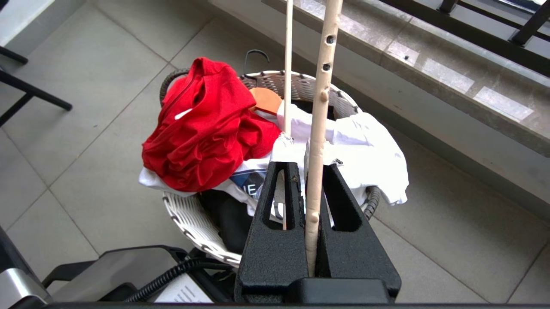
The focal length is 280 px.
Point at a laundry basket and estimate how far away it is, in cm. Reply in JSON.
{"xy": [190, 217], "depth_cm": 50.5}
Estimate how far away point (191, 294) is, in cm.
50.4
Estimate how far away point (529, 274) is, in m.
0.620
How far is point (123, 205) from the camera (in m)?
0.880
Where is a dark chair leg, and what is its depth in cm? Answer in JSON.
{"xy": [14, 56], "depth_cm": 114.1}
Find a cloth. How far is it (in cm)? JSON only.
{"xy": [211, 134], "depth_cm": 40.3}
